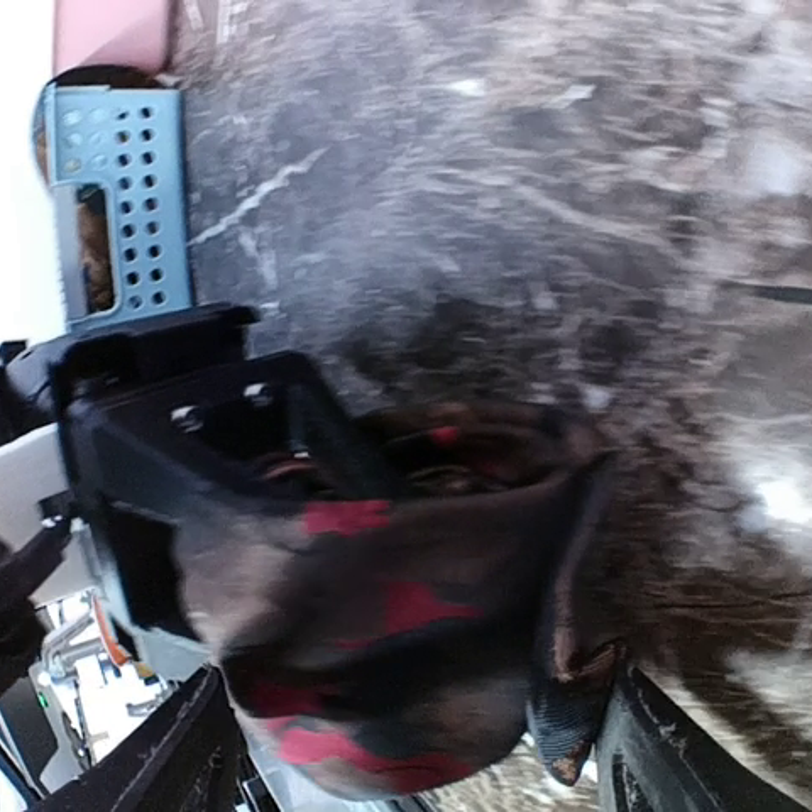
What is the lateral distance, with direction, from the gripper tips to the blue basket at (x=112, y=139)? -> left: 17.9 cm
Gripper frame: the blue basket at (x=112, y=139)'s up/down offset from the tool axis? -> up: 10.7 cm
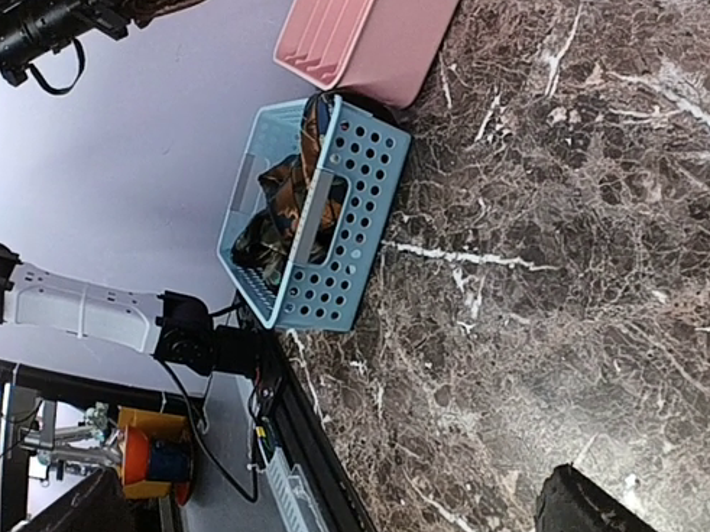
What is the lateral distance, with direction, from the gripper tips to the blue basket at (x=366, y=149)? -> right: 2.8 cm
